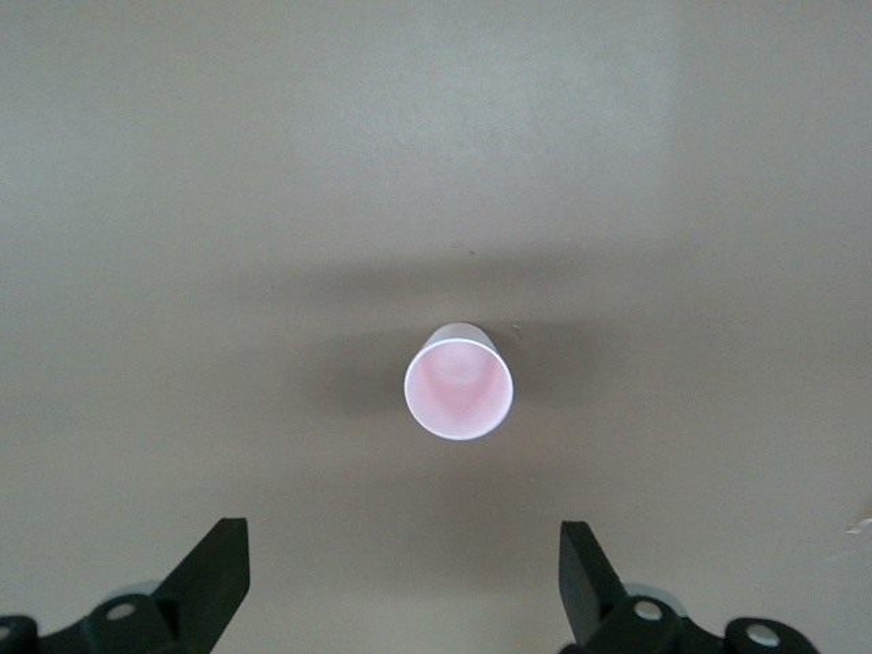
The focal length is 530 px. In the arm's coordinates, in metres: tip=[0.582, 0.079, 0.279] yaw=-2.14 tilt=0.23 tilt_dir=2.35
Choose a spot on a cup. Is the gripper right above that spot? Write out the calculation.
Cup: at (458, 378)
Where the gripper would land: (445, 303)
Offset right in the image: about 0.011 m
Offset up in the image: about -0.063 m
Image right, in the arm's axes = (cos(yaw), sin(yaw)) = (cos(-2.14), sin(-2.14)) = (-0.539, -0.842)
Image up, in the arm's axes = (-sin(yaw), cos(yaw)) = (0.842, -0.539)
Move = offset right * image right + offset up * image up = 0.011 * (-0.539, -0.842) + (-0.063) * (0.842, -0.539) = (-0.059, 0.025) m
Goal = tip + move = (0.582, 0.079) + (-0.059, 0.025) = (0.523, 0.104) m
Distance to move = sqrt((-0.059)^2 + 0.025^2) = 0.064 m
Lined up (within 0.02 m)? 0.064 >= 0.02, so no
